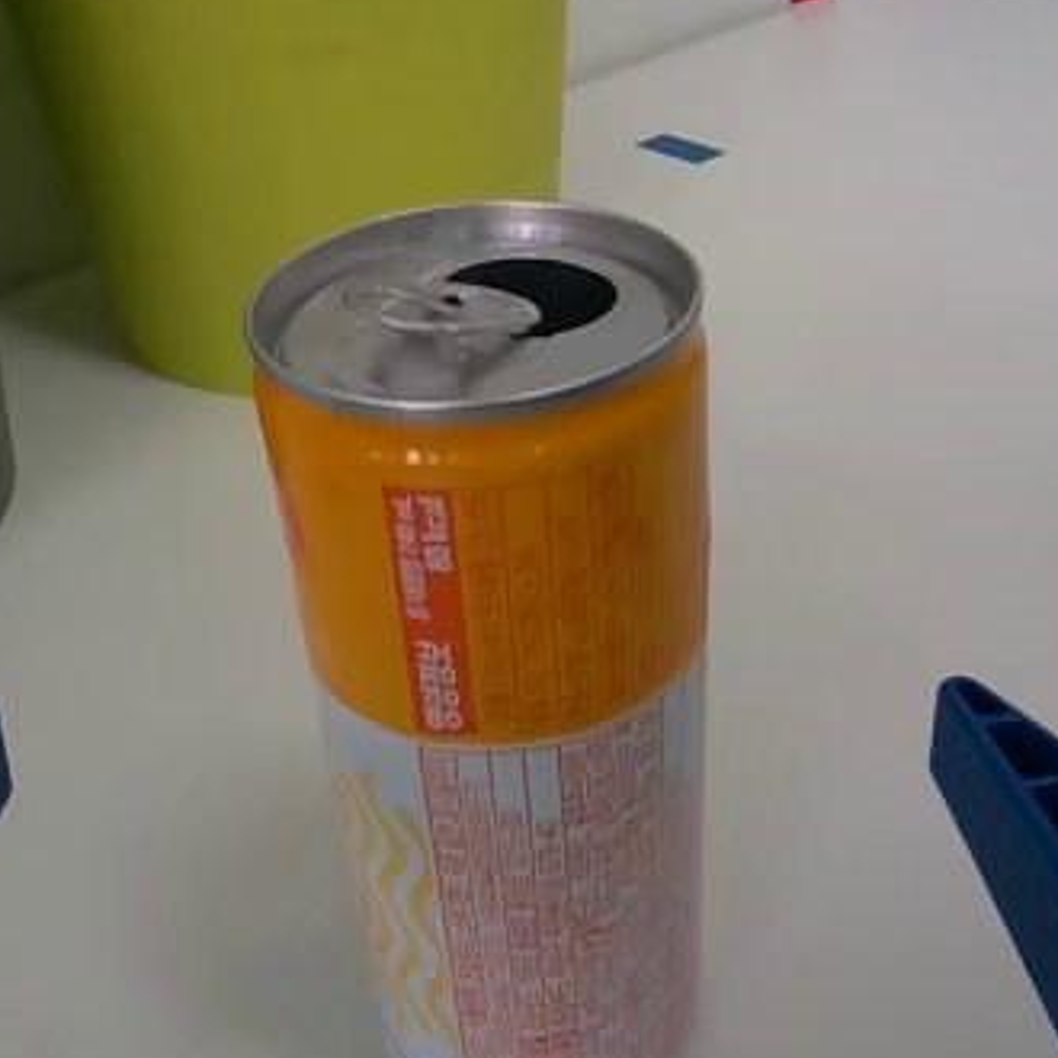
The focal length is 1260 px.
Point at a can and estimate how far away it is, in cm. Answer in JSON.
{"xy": [498, 652], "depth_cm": 13.7}
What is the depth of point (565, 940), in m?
0.161
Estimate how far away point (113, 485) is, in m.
0.358
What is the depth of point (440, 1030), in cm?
17.5
